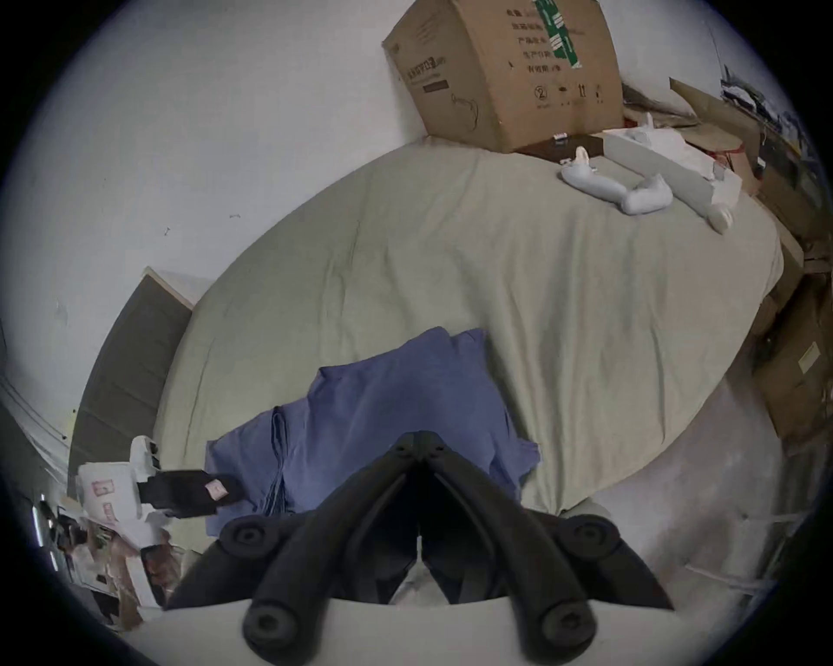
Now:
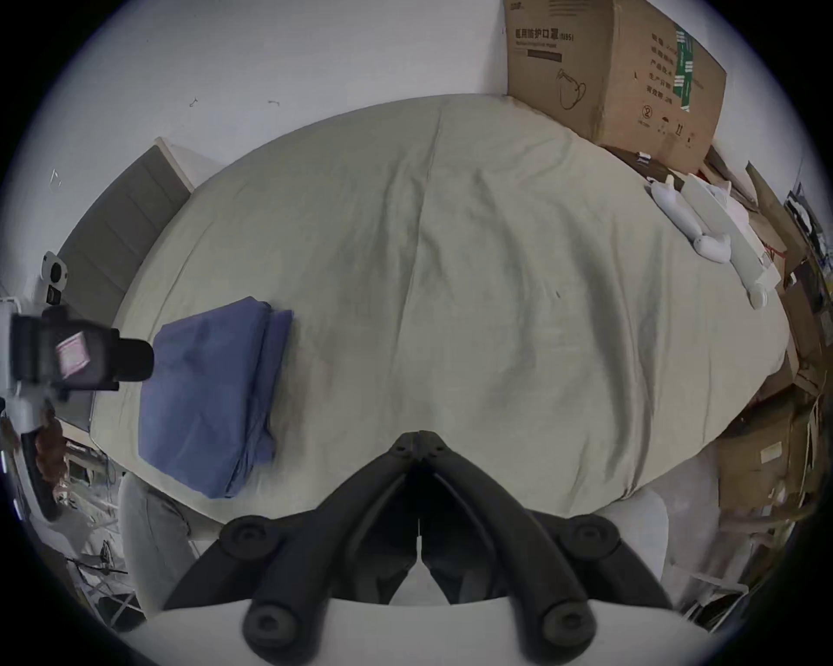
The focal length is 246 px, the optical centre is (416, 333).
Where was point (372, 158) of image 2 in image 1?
[312, 261]
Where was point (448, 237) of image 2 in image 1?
[361, 326]
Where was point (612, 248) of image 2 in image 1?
[508, 272]
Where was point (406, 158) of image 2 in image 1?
[336, 253]
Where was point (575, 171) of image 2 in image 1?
[478, 200]
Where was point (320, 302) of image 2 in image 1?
[287, 402]
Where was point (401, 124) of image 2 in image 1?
[335, 213]
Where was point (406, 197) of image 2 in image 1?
[334, 297]
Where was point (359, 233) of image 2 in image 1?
[305, 340]
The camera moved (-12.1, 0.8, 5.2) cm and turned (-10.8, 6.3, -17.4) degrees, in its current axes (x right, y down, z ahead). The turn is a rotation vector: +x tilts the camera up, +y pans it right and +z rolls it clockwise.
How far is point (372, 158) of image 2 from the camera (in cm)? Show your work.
Match in image 1: (312, 261)
Lens distortion: too large to triangulate
Depth ~ 36.4 cm
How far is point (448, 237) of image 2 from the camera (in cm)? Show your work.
Match in image 1: (361, 326)
Lens distortion: small
Corrected for the turn = (361, 326) rotated by (10.8, -6.3, 17.4) degrees = (342, 257)
Shift in x = 342 - 448 = -106 px
Pixels from centre = 342 - 416 = -74 px
Depth = (focal length * move right - pixels from centre * move ahead) / shift = (246 * (-12.1) - (-74) * 5.2) / (-106) = (-2976.6 - (-384.8)) / (-106) = -2591.8 / (-106) = 24.5 cm
